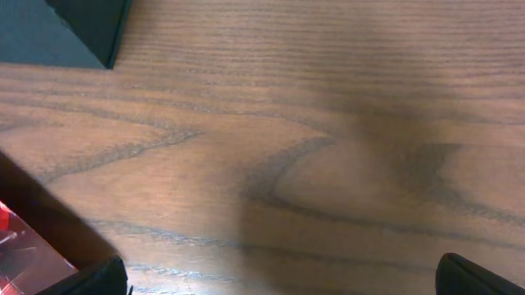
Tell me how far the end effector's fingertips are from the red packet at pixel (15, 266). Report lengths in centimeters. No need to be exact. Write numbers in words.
Twelve centimetres.
